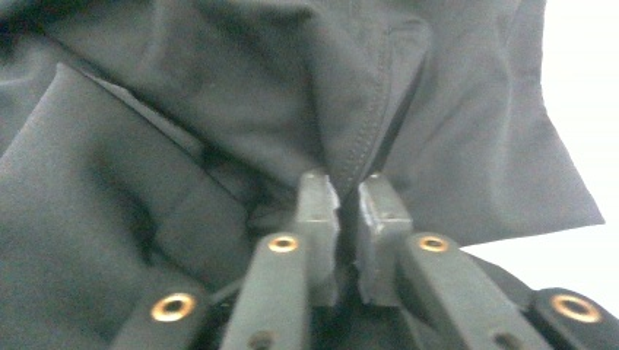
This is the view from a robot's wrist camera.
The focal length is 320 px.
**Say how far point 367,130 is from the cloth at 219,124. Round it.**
5 cm

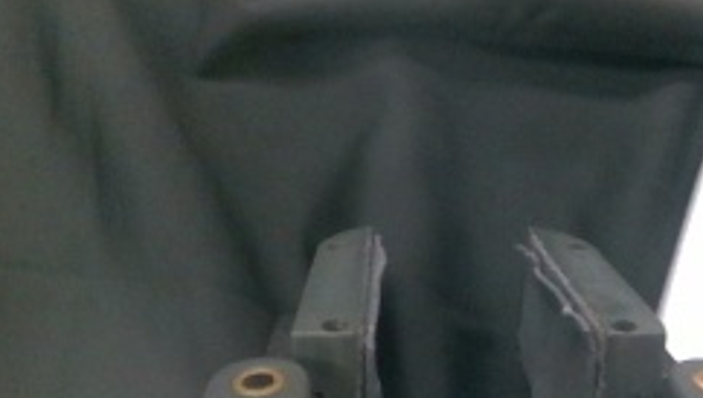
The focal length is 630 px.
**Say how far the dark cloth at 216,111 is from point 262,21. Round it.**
3 cm

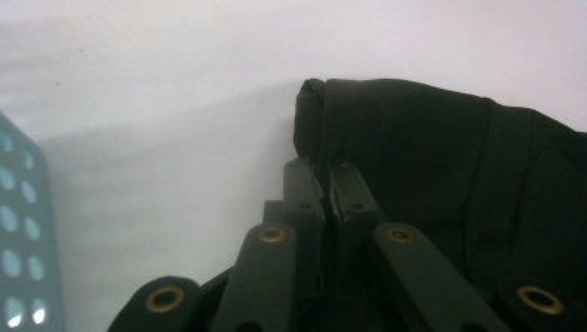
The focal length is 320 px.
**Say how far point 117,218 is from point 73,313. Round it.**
4 cm

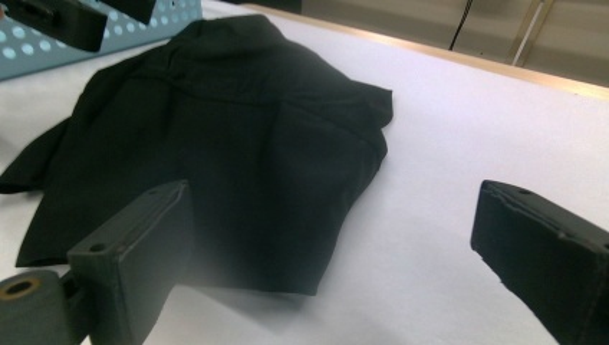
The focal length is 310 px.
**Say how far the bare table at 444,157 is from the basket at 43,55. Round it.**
39 cm

